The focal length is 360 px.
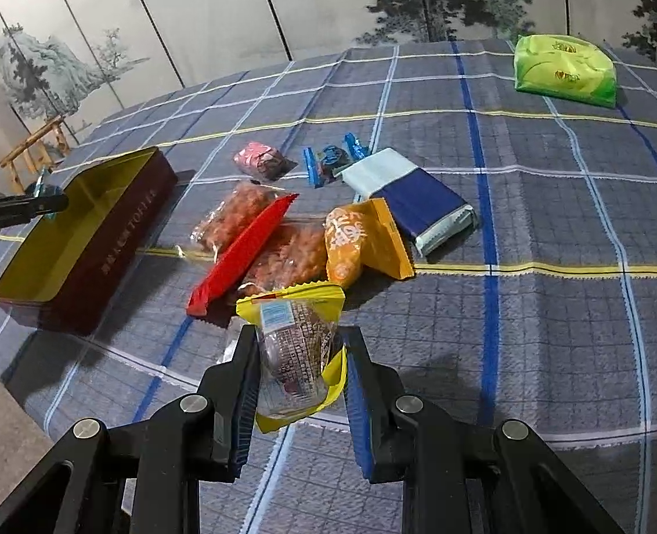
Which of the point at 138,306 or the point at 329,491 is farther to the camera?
the point at 138,306

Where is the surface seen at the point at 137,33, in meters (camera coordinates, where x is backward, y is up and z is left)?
(-1.083, 0.952, 0.769)

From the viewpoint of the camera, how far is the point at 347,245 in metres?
0.219

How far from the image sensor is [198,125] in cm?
51.4

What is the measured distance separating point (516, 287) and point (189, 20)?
1370mm

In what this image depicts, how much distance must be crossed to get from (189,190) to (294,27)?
36.92 inches

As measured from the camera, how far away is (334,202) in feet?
0.991

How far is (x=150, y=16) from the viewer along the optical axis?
1013mm

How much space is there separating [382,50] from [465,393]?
0.587 metres

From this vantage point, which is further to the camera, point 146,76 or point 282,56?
point 146,76

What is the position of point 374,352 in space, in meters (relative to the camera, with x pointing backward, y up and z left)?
(-0.206, -0.050, -0.027)

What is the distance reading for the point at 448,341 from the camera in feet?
0.650

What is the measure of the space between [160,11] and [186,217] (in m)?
1.215

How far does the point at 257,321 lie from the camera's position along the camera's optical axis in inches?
4.71

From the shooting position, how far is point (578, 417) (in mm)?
144

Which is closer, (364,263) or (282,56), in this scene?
(364,263)

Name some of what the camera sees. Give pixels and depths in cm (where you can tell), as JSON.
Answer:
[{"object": "yellow-and-clear plastic snack pouch", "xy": [293, 348]}, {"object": "checked bench", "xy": [558, 314], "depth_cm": 18.6}]

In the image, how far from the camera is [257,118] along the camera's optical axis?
46.5 centimetres
